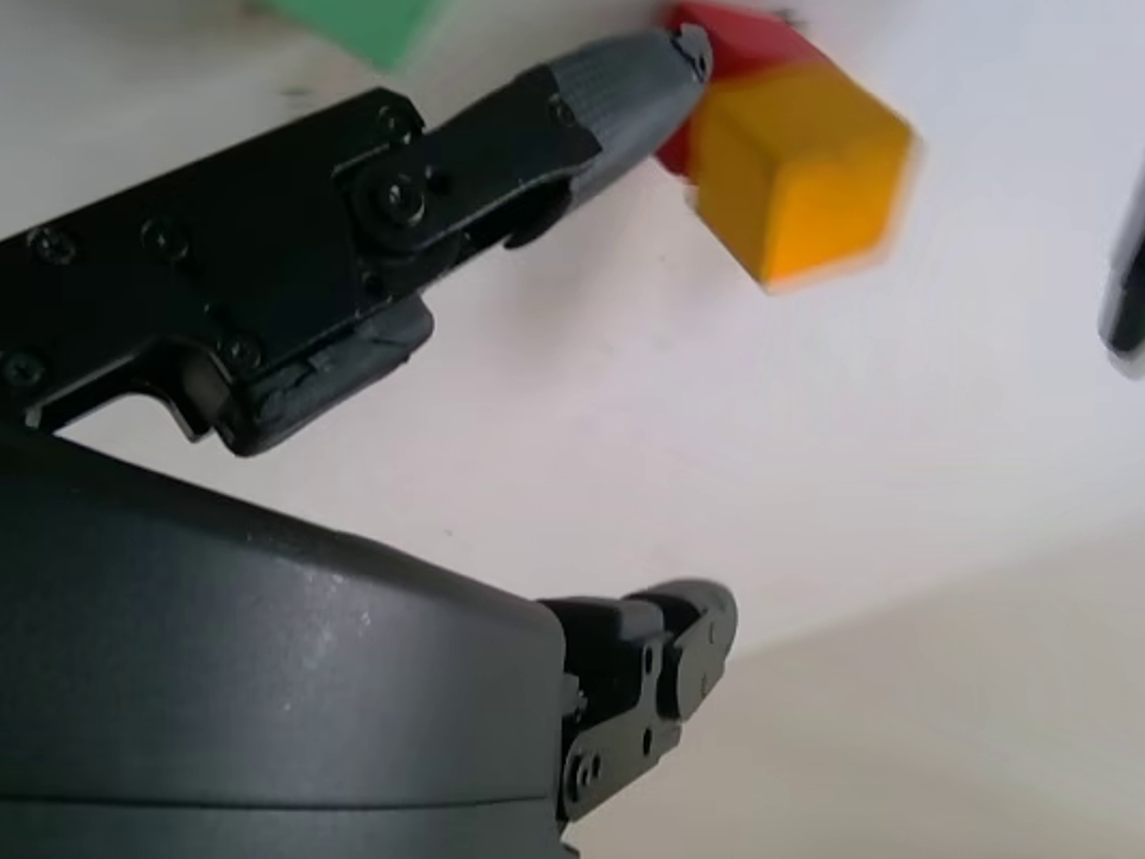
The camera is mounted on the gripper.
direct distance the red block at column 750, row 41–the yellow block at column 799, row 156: 5.9 cm
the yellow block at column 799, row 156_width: 6.4 cm
